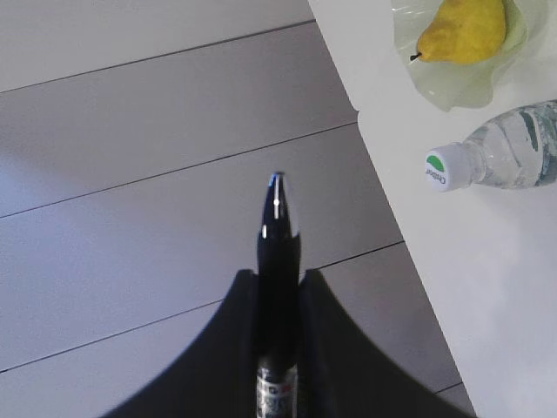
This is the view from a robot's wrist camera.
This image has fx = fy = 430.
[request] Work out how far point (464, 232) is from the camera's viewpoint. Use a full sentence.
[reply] The camera depth at point (464, 232) is 2.0 ft.
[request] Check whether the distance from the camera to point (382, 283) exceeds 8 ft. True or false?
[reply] False
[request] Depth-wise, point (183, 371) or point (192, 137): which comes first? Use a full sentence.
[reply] In this photo, of point (183, 371) and point (192, 137), the one closer to the camera is point (183, 371).
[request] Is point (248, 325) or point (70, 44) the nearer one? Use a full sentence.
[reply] Weighing point (248, 325) against point (70, 44) for camera distance, the nearer is point (248, 325).
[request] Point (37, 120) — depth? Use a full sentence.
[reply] Measured from the camera, point (37, 120) is 4.5 ft away.
